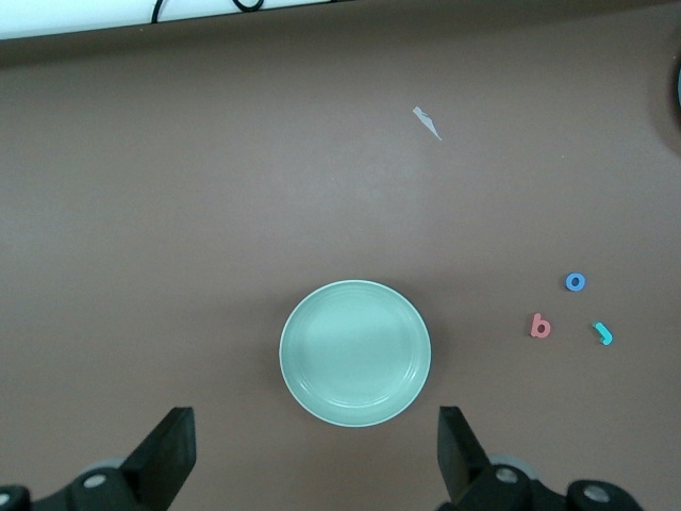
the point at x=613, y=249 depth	21.5 in
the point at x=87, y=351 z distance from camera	22.4 in
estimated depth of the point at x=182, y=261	21.9 in
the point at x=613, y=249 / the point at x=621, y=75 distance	8.9 in
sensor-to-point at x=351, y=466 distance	22.7 in
